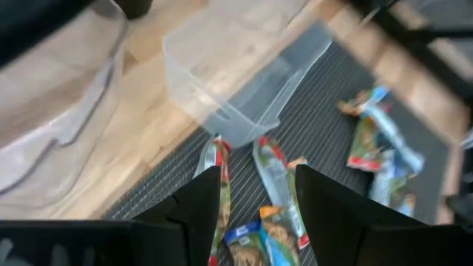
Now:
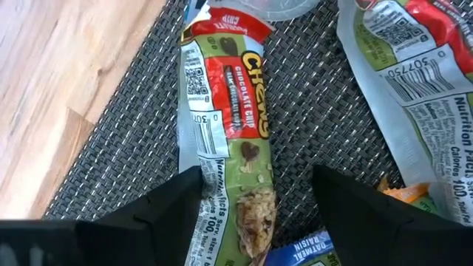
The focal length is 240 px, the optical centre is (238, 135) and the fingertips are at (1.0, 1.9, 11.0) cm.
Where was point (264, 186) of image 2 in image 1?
[228, 196]
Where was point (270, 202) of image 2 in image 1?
[228, 206]
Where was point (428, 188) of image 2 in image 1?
[280, 210]
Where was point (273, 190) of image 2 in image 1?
[231, 200]
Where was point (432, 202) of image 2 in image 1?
[283, 214]
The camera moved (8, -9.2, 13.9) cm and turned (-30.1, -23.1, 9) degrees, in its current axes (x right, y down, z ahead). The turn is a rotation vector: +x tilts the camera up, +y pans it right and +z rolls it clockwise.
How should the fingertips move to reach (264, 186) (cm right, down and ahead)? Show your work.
Same point in image 1: (228, 196)
Lens distortion: small
Without the rotation = (228, 196) rotated by (30.1, 23.1, -9) degrees = (331, 58)
Parallax in y = 58 - 186 = -128 px
Pixels from centre = 58 - 135 = -77 px
Depth = (focal length * move down - pixels from centre * move ahead) / parallax = (240 * (-9.2) - (-77) * 13.9) / (-128) = (-2208 - (-1070.3)) / (-128) = -1137.7 / (-128) = 8.9 cm
Right of the camera = (x - centre x) * depth / focal length = (264 - 238) * 8.9 / 240 = 1.0 cm
Down from the camera = (y - centre y) * depth / focal length = (186 - 135) * 8.9 / 240 = 1.9 cm
Offset = (right, down, depth) - fingertips = (1.0, 1.9, 8.9) - (1.0, 1.9, 11.0) = (0.0, 0.0, -2.1) cm
Between the fingers? yes
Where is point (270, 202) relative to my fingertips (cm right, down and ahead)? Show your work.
Same point in image 1: (228, 206)
Lens distortion: small
Without the rotation = (228, 206) rotated by (30.1, 23.1, -9) degrees = (332, 68)
Parallax in y = 68 - 202 = -134 px
Pixels from centre = 68 - 135 = -67 px
Depth = (focal length * move down - pixels from centre * move ahead) / parallax = (240 * (-9.2) - (-67) * 13.9) / (-134) = (-2208 - (-931.3)) / (-134) = -1276.7 / (-134) = 9.5 cm
Right of the camera = (x - centre x) * depth / focal length = (270 - 238) * 9.5 / 240 = 1.3 cm
Down from the camera = (y - centre y) * depth / focal length = (202 - 135) * 9.5 / 240 = 2.7 cm
Offset = (right, down, depth) - fingertips = (1.3, 2.7, 9.5) - (1.0, 1.9, 11.0) = (0.3, 0.8, -1.5) cm
Between the fingers? yes
